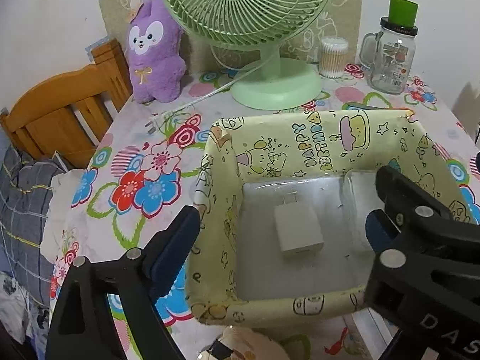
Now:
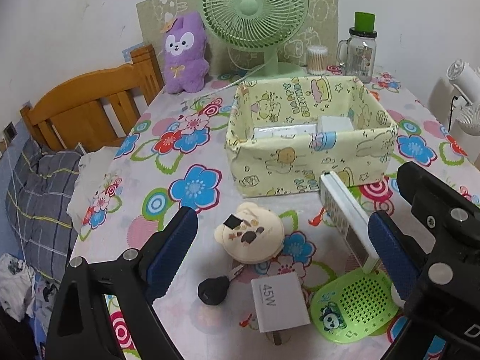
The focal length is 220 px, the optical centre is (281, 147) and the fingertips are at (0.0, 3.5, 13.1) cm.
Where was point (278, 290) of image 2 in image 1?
out of view
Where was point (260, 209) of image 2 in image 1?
[256, 336]
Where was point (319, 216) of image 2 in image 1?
[339, 342]
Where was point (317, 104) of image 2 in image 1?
[346, 152]
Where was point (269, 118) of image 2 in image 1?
[267, 172]
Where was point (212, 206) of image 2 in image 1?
[189, 317]
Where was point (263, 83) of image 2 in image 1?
[257, 122]
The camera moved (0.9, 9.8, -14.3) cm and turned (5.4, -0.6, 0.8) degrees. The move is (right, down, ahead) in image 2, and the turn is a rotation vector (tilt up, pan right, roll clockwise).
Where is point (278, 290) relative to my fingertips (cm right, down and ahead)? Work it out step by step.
In image 1: out of view, so can't triangulate
Depth: about 17.2 cm
Right of the camera: about -0.3 cm
Down from the camera: about 13.1 cm
From the fingertips = (right, down, depth) - fingertips = (-0.3, 13.1, 17.2) - (0.0, 3.5, 13.1) = (-0.3, 9.6, 4.1) cm
Between the fingers? no
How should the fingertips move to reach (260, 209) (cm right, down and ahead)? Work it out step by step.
In image 1: (256, 336)
Lens distortion: too large to triangulate
Depth: about 26.2 cm
Right of the camera: about -2.6 cm
Down from the camera: about 7.6 cm
From the fingertips = (right, down, depth) - fingertips = (-2.6, 7.6, 26.2) - (0.0, 3.5, 13.1) = (-2.6, 4.1, 13.1) cm
Between the fingers? no
